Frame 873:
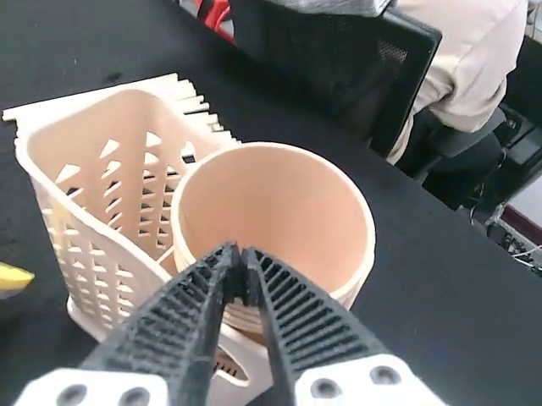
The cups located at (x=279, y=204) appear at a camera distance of 19 centimeters.
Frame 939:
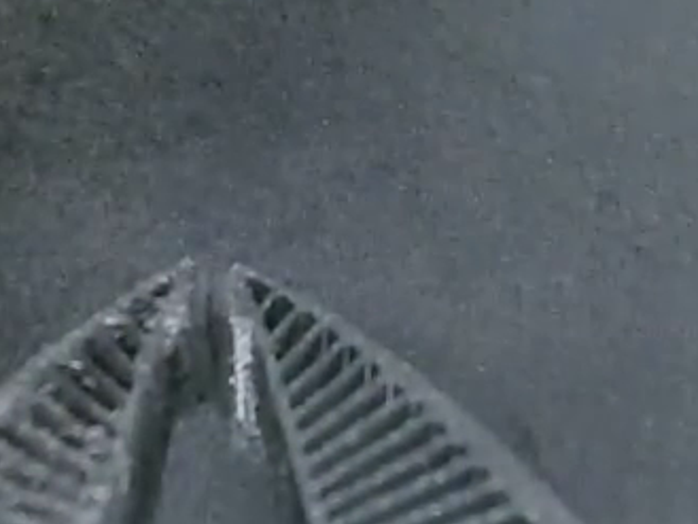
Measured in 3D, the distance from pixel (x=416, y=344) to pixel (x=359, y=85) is 6 centimeters.
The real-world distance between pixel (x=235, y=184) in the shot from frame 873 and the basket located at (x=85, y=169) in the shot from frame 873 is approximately 10 centimeters.
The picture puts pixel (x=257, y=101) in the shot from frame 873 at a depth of 50 centimeters.
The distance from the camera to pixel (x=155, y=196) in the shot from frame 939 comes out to 19 centimeters.
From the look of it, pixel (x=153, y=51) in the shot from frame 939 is 20 centimeters from the camera.
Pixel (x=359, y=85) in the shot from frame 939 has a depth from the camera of 21 centimeters.
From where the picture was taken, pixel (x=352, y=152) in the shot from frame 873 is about 44 centimeters away.
